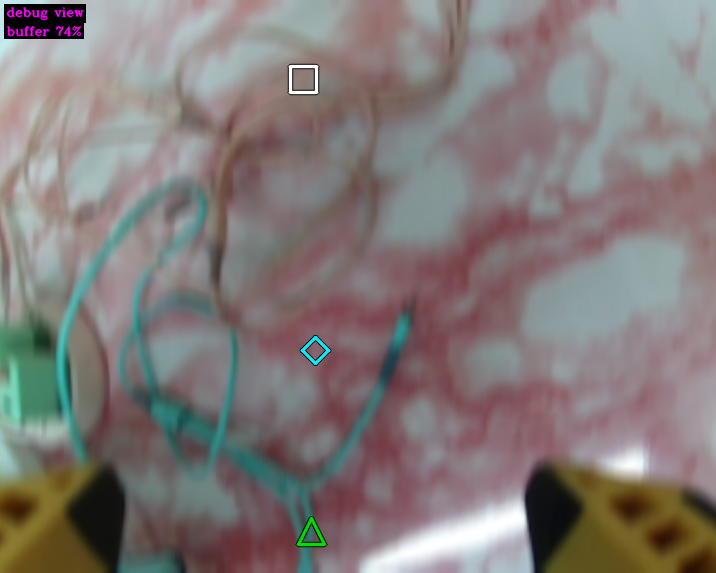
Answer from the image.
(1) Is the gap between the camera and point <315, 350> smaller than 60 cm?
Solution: Yes
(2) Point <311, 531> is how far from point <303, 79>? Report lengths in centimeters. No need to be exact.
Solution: 24
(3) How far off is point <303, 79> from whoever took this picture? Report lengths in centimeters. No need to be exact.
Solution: 23
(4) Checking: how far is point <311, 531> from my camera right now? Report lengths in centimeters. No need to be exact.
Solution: 22
